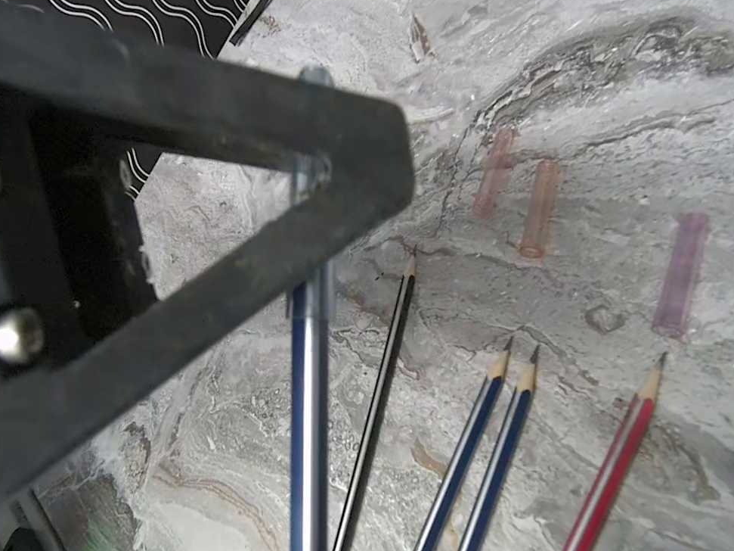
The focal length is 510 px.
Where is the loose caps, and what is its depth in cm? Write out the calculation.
Position in the image: (680, 275)
Opposite edges: (666, 335), (696, 212)
Size in pixels = √((696 - 666)² + (335 - 212)²) = 127 px
Actual size ≈ 5.2 cm
Depth = focal length × actual size / size in pixels = 510 × 5.2 / 127 = 20.9 cm
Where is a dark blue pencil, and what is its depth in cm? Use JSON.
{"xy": [306, 418], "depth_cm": 9.9}
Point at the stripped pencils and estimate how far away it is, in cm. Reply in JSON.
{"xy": [449, 496], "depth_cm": 21.1}
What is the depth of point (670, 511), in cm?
17.0
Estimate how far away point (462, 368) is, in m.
0.237
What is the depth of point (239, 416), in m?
0.311
